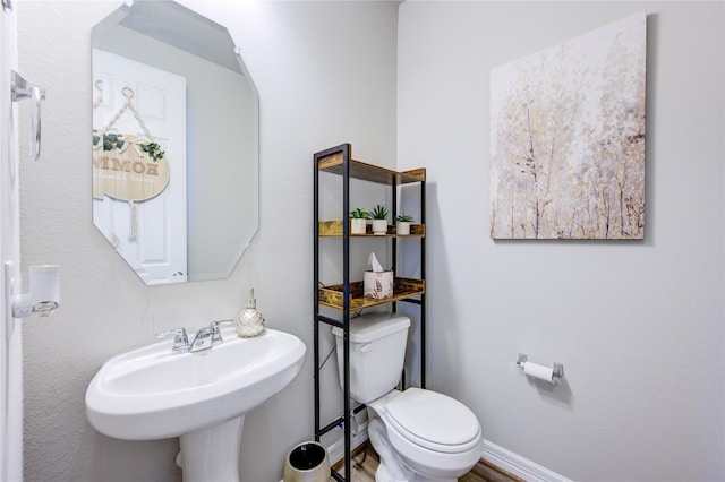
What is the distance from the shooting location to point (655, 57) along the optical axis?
1.11 metres

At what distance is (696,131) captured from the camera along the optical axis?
1.04 meters

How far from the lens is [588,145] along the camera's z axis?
1.22 metres

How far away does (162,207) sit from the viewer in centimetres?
102

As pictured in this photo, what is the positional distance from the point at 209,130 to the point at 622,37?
1619 mm

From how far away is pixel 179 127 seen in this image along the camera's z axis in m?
1.06

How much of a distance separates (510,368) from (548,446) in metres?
0.35

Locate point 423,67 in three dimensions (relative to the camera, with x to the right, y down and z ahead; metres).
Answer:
(0.36, -1.04, 1.78)

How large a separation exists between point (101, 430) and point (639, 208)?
177cm

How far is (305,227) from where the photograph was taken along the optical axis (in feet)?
4.64

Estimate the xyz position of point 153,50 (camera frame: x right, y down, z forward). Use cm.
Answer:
(-70, -64, 100)

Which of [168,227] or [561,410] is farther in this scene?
[561,410]

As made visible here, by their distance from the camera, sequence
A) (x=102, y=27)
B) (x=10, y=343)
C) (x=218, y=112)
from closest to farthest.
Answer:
(x=10, y=343)
(x=102, y=27)
(x=218, y=112)

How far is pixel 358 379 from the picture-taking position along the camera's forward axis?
142cm

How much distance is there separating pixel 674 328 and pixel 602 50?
3.62 feet

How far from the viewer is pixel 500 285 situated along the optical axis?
4.91 ft

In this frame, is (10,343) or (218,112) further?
(218,112)

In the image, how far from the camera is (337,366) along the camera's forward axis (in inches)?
61.9

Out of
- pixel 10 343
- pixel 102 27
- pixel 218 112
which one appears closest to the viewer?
pixel 10 343

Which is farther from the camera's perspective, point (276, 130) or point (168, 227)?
point (276, 130)

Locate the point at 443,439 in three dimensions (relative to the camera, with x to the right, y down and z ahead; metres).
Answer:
(0.31, 0.76, 1.14)

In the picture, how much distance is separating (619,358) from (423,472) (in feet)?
2.97

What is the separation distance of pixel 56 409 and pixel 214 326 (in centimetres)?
43
